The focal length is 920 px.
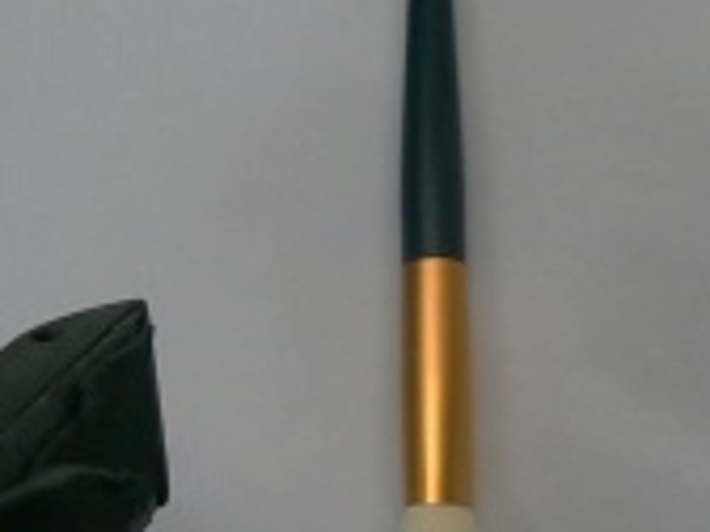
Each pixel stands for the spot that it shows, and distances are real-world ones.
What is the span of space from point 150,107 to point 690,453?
139 mm

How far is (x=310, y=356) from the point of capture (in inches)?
7.38

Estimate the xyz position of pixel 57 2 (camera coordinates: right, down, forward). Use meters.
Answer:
(-0.069, -0.062, 0.232)

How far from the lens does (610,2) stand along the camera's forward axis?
7.53 inches

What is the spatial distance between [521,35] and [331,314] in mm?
72

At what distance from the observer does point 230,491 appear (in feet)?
0.605

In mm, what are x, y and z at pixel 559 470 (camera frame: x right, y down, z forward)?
(38, 38, 167)

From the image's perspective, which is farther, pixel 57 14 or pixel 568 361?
pixel 57 14

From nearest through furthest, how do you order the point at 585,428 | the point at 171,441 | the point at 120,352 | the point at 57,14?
the point at 120,352 → the point at 585,428 → the point at 171,441 → the point at 57,14

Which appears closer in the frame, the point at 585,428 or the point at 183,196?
the point at 585,428

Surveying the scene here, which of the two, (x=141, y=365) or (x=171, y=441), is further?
(x=171, y=441)

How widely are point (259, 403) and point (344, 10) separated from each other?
89 millimetres

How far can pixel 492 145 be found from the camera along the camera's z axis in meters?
0.190

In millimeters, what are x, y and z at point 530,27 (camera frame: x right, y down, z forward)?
(38, -51, 195)

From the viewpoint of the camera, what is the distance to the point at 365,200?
194 millimetres

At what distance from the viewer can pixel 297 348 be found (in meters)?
0.189

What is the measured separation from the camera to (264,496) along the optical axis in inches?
7.17

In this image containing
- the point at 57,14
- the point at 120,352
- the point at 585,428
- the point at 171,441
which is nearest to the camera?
the point at 120,352

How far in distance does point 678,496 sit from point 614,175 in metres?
0.064

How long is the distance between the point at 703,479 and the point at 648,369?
0.022 m

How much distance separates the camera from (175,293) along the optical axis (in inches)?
7.89

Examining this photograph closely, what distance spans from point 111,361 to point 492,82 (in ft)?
0.424

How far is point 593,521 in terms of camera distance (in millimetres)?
162
